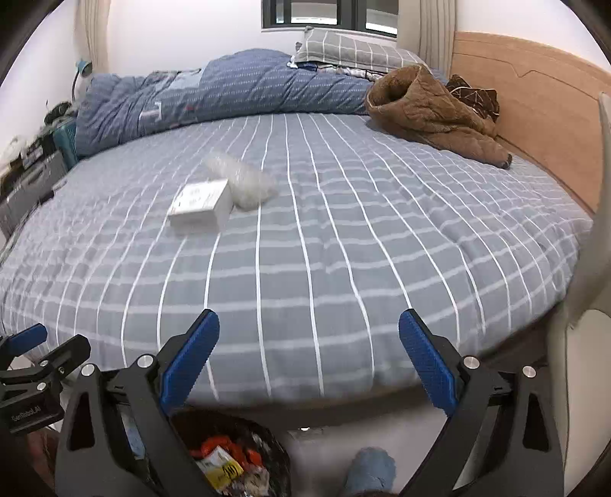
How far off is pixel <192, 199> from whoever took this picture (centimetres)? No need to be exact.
27 cm
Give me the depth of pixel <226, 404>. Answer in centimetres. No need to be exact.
18 cm
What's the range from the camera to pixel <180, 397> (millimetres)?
62 mm
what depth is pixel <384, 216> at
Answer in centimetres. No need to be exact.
31 cm
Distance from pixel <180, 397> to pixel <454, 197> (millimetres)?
424 mm
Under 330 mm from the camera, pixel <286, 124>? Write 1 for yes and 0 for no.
0
